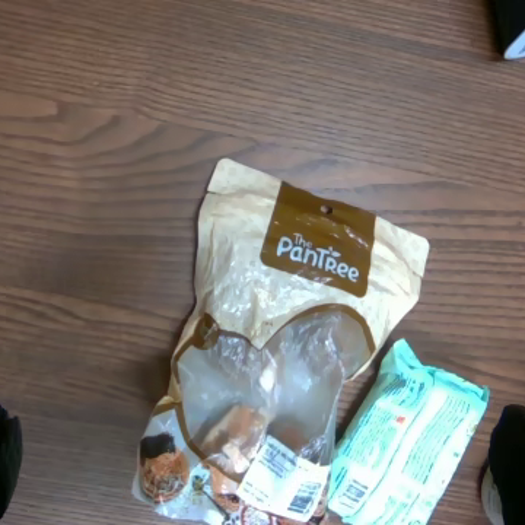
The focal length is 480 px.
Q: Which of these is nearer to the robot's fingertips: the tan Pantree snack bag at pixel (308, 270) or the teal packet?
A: tan Pantree snack bag
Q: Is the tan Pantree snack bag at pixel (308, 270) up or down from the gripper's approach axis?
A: down
